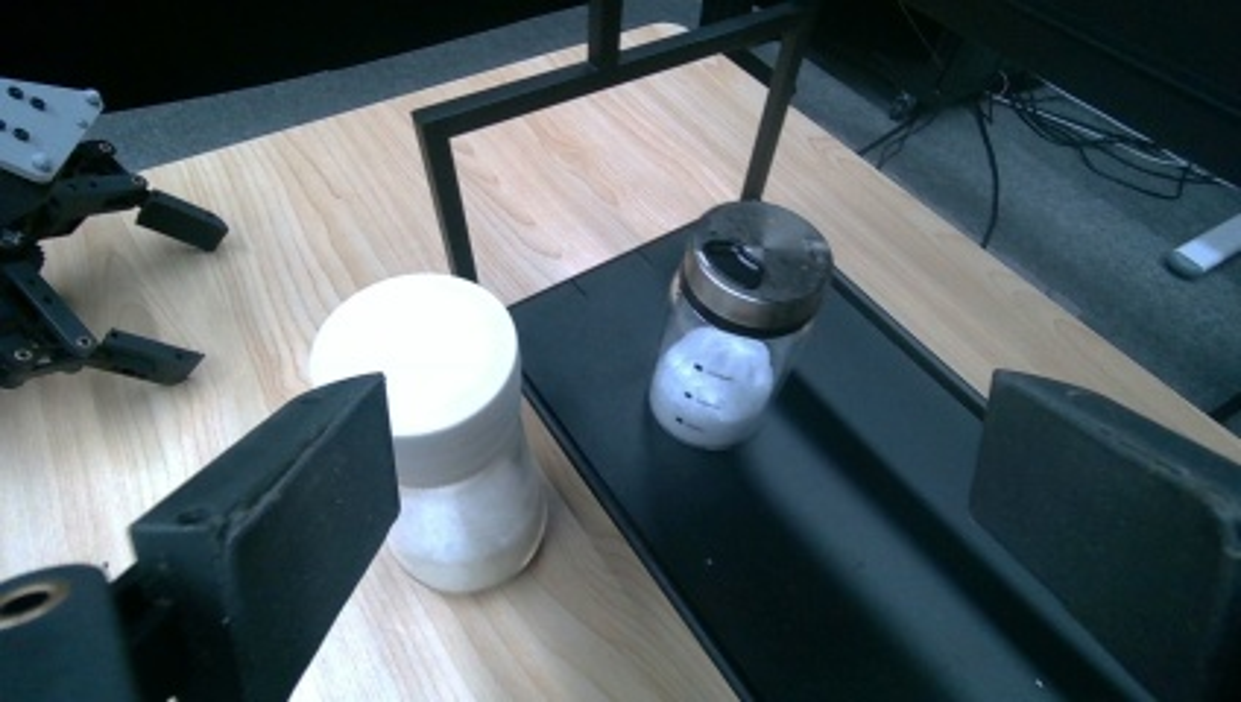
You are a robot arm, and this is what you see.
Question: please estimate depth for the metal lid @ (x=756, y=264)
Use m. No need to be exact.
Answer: about 0.23 metres

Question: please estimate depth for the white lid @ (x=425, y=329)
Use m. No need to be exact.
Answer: about 0.18 metres

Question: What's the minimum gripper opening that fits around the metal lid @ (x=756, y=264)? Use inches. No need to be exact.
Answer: about 2 inches

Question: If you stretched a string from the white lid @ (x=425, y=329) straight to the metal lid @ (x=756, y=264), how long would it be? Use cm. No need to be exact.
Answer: about 12 centimetres

